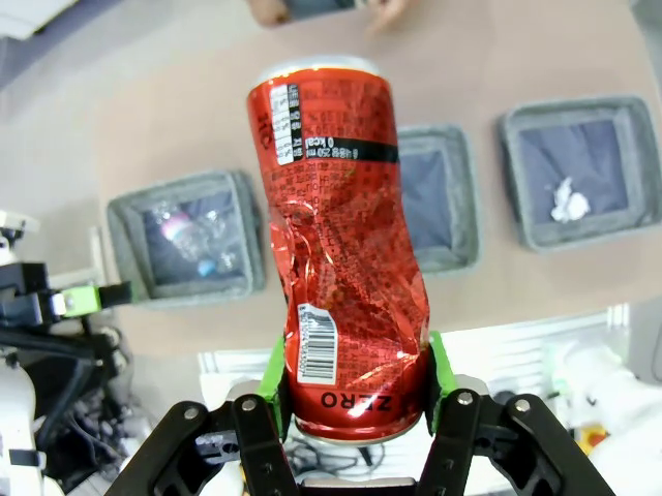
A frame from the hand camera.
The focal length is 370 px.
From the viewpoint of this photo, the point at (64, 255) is 1.874 m away.
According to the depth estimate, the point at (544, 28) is 0.517 m from the camera.
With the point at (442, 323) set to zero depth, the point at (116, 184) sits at 0.096 m.
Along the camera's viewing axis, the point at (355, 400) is 0.113 m out.
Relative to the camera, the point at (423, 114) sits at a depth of 0.591 m.
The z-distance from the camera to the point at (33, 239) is 1.933 m.
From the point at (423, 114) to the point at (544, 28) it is 0.301 m.
